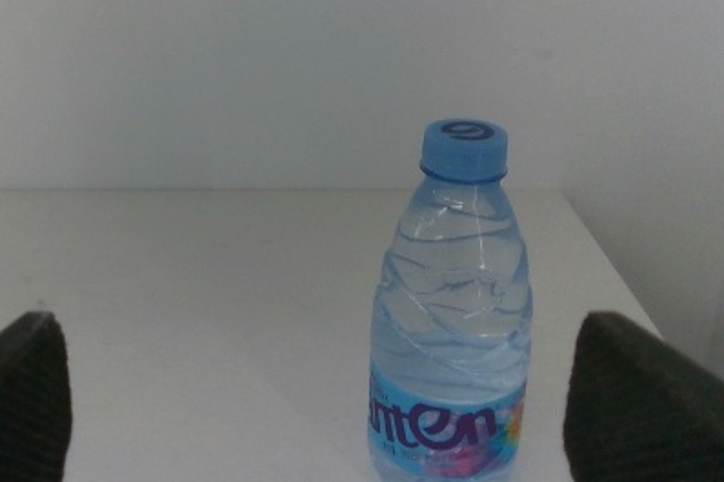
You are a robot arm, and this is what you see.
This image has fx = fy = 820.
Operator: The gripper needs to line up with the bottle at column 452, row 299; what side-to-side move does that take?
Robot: To line the gripper up with the bottle at column 452, row 299, it needs to move 0.059 meters right.
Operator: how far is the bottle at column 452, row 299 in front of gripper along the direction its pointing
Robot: Along where the gripper points, the separation between its tips and the bottle at column 452, row 299 is 0.169 meters.
